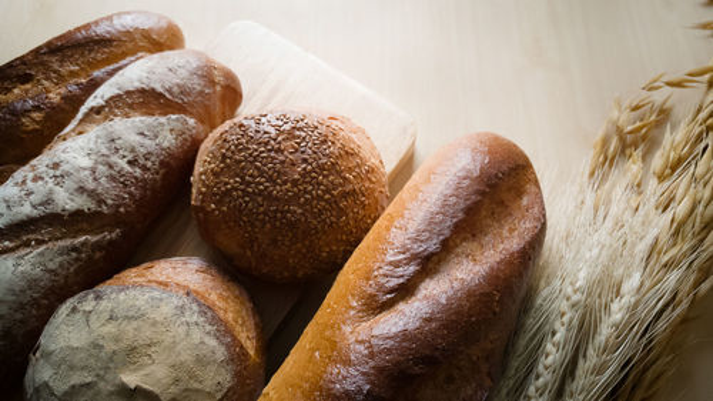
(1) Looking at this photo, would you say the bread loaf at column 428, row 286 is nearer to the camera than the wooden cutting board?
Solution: yes
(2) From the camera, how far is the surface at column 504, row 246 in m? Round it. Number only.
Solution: 0.35
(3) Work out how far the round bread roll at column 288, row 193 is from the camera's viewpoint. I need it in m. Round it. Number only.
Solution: 0.37
